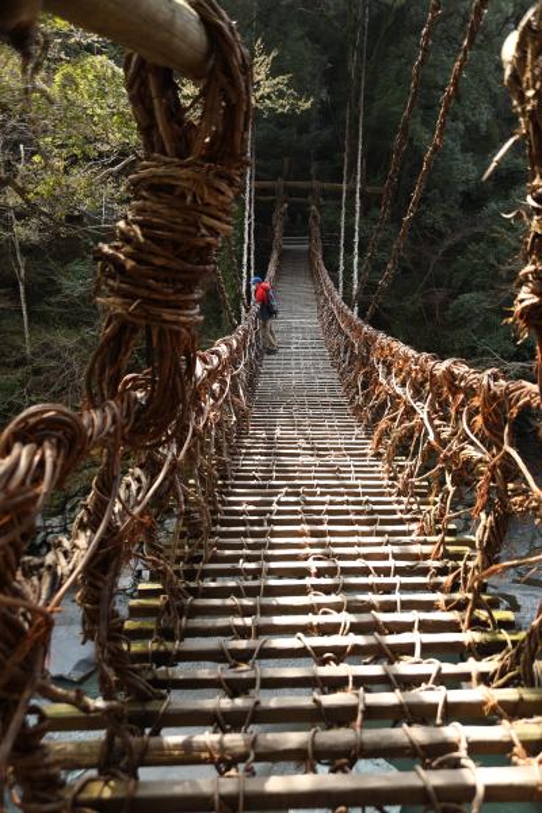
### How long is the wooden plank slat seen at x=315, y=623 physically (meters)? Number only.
1.95

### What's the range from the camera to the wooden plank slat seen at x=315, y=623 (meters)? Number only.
3.80

